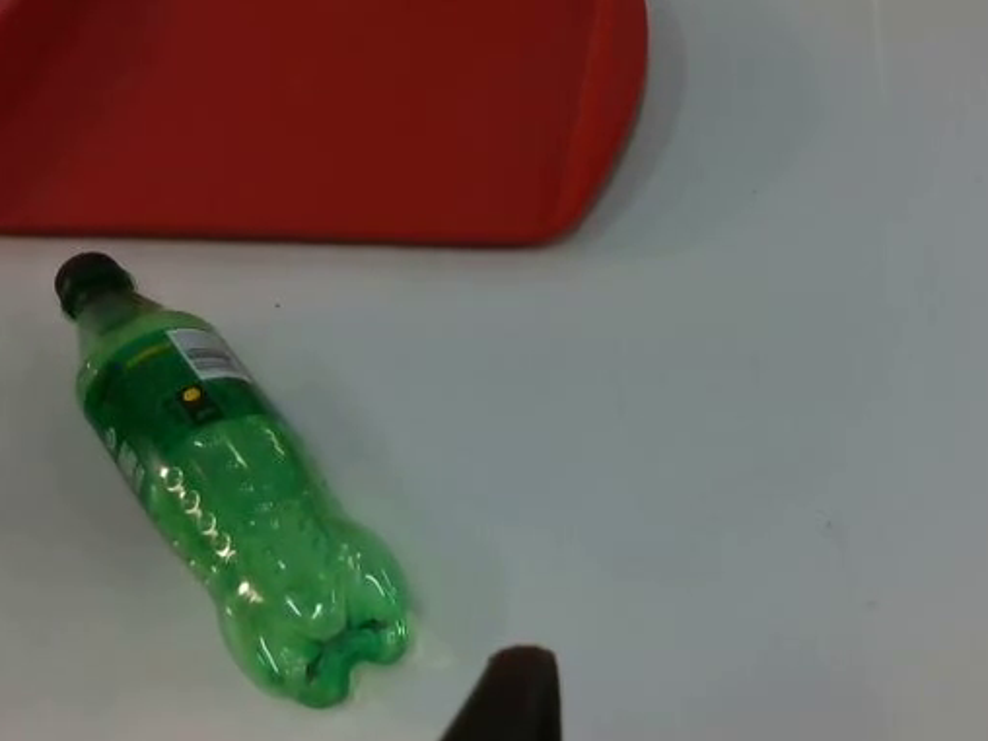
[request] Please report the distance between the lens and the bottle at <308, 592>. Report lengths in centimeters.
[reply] Roughly 40.2 cm
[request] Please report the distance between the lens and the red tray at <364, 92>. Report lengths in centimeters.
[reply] Roughly 65.5 cm
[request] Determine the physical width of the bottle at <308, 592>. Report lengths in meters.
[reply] Roughly 0.057 m
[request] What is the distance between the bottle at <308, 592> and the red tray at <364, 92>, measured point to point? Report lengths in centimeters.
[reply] Roughly 34.7 cm
